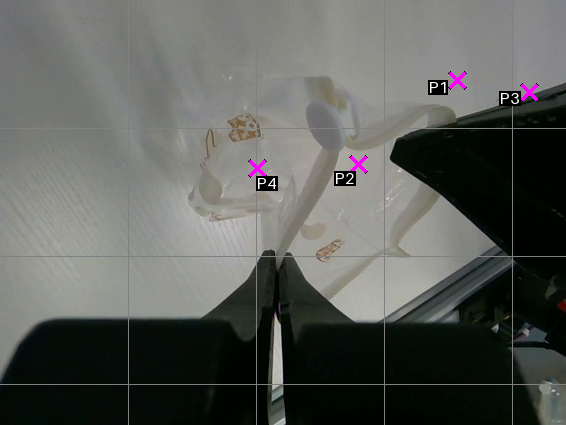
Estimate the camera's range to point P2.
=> 32.2 cm
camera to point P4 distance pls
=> 28.1 cm
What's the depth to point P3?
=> 39.8 cm
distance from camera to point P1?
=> 34.6 cm
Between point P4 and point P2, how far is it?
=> 10.0 cm
